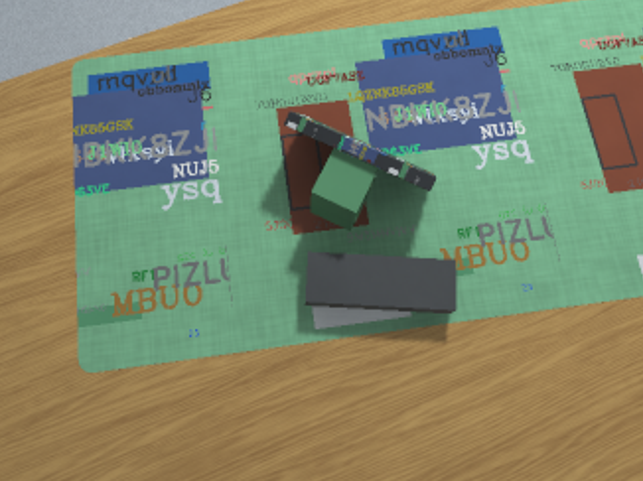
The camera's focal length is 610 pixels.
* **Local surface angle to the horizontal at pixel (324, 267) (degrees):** 0
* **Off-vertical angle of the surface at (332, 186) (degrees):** 89
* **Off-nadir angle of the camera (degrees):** 13
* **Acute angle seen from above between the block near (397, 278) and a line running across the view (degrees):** 3
